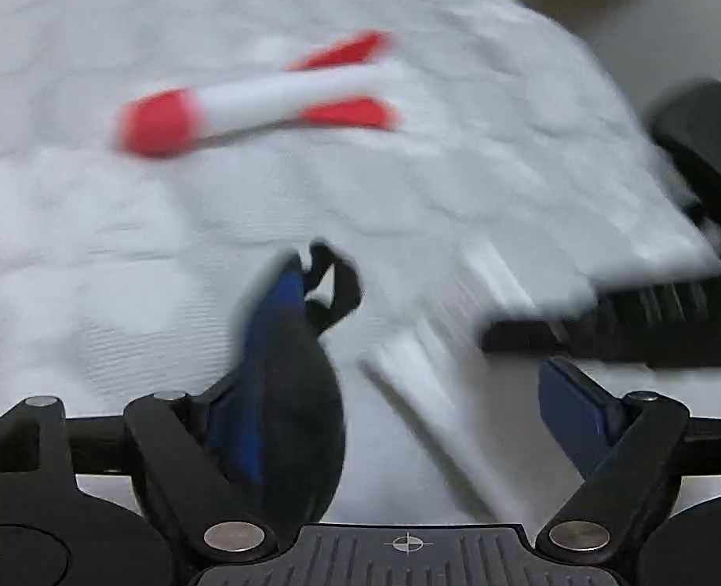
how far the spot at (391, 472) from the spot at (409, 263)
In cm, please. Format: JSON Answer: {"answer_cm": 11.7}
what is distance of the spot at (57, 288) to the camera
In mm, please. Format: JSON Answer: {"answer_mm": 224}
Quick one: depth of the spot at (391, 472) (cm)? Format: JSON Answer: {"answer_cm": 23.1}
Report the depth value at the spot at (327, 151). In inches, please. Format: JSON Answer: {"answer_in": 13.2}
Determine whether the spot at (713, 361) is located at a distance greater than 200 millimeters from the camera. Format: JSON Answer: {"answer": false}
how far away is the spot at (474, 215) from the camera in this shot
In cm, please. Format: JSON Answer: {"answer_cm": 34.7}
